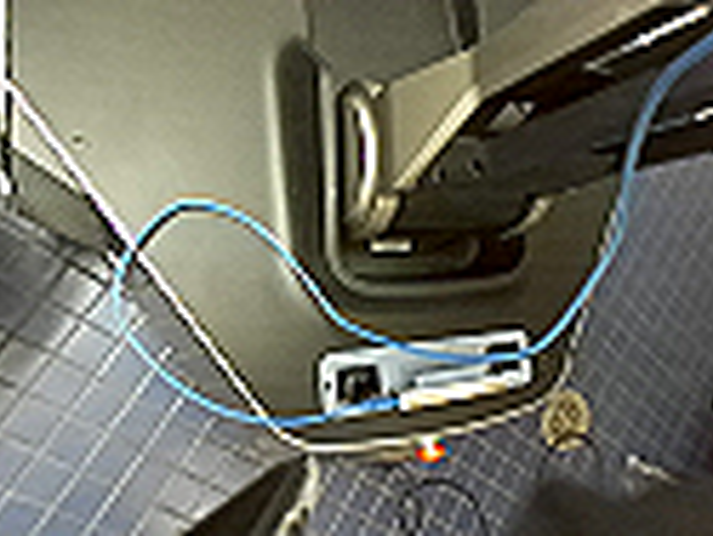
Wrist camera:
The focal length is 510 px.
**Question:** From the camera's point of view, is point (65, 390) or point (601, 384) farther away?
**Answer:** point (601, 384)

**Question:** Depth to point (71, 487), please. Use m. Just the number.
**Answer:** 0.641

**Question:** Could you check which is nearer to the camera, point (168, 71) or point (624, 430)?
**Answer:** point (168, 71)

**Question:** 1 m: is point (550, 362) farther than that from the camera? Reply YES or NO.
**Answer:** NO

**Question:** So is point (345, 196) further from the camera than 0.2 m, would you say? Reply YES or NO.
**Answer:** YES

